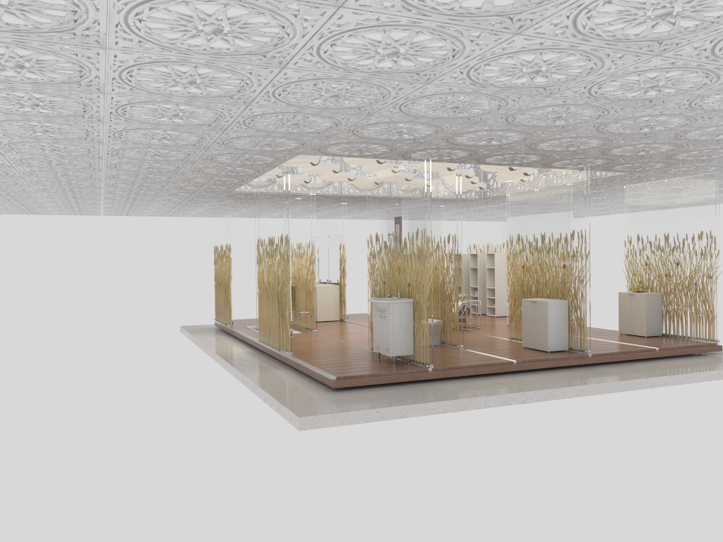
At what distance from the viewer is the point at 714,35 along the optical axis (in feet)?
13.7

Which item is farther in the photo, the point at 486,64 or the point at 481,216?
the point at 481,216

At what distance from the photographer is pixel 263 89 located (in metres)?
5.31

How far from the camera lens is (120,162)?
903 centimetres

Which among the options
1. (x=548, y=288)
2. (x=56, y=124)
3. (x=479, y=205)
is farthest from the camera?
(x=479, y=205)

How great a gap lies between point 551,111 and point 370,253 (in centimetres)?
365

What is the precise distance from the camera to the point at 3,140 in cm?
734

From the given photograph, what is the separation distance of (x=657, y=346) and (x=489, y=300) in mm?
5570

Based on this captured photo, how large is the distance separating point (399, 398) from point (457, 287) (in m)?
2.97

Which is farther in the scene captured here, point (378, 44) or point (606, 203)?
point (606, 203)

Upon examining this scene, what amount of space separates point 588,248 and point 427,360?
114 inches

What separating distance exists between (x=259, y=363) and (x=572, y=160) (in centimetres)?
558

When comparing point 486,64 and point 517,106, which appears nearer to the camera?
point 486,64

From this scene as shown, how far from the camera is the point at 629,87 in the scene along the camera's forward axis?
5.41 meters

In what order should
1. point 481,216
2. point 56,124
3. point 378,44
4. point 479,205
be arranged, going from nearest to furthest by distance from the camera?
point 378,44 < point 56,124 < point 481,216 < point 479,205

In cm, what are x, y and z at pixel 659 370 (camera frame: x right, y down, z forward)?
(392, 131, 826)

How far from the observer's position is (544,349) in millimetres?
8873

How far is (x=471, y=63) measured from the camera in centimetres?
468

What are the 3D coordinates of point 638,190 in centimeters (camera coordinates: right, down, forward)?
(481, -140, 1088)

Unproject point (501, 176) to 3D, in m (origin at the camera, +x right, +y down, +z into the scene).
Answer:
(2.94, -1.98, 13.13)

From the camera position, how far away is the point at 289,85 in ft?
17.3

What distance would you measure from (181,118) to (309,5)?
10.4 ft

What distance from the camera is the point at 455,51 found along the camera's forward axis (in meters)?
4.42
